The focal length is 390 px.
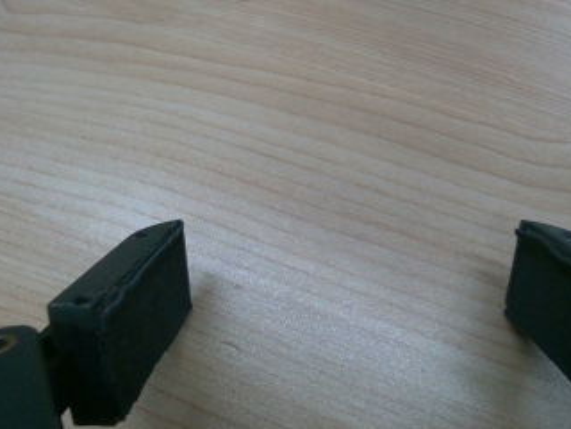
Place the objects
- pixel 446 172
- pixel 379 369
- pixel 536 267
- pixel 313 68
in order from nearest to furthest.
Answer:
pixel 536 267, pixel 379 369, pixel 446 172, pixel 313 68

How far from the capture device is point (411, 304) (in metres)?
0.102

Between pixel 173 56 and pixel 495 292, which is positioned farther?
pixel 173 56

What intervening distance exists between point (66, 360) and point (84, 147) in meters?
0.090

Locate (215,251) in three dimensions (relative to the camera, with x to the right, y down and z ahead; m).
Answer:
(-0.020, 0.011, 0.114)

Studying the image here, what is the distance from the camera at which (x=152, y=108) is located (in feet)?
0.456

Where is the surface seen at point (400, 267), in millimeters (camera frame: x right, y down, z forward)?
(32, 15, 107)

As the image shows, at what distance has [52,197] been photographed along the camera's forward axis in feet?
0.414

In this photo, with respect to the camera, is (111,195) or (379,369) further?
(111,195)

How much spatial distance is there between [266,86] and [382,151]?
48 mm

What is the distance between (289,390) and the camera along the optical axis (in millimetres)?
95

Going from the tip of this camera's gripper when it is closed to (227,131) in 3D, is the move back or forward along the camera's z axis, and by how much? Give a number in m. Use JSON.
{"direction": "forward", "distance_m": 0.021}

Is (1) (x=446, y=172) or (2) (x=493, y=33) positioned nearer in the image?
(1) (x=446, y=172)

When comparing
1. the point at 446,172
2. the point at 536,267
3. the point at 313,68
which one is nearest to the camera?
the point at 536,267

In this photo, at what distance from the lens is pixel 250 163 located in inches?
4.95

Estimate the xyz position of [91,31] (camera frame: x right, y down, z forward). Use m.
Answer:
(-0.077, -0.073, 0.159)

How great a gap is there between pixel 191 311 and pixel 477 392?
0.075m

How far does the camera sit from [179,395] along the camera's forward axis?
9.7 cm

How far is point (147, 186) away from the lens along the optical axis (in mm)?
125

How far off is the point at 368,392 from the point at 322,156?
0.230 feet

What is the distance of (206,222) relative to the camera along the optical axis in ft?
0.387

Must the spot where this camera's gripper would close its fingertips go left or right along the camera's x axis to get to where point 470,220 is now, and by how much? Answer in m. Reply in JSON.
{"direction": "right", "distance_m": 0.038}

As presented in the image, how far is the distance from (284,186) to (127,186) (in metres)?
0.050

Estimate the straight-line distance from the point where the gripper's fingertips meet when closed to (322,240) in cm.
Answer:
0.6

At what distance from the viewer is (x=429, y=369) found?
0.310 ft

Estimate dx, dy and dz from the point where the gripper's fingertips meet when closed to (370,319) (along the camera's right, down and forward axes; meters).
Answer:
(0.005, 0.021, -0.010)

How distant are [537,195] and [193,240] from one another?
4.11 inches
